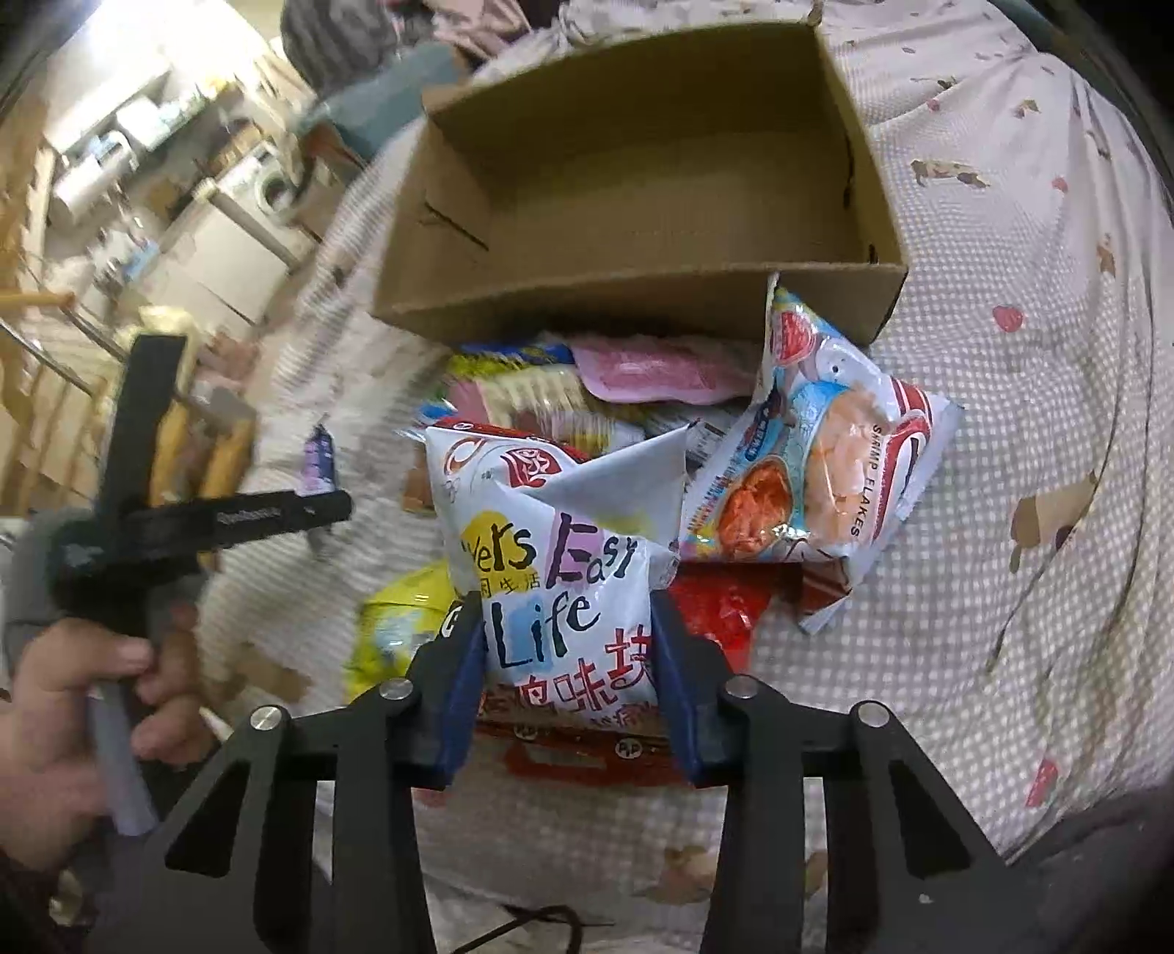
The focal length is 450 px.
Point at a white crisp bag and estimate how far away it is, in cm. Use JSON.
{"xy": [564, 544], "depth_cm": 11.4}
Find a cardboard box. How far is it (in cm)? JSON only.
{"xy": [625, 187], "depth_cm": 27.7}
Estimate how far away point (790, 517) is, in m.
0.14
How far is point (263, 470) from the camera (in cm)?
34.0
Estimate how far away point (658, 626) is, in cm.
10.0
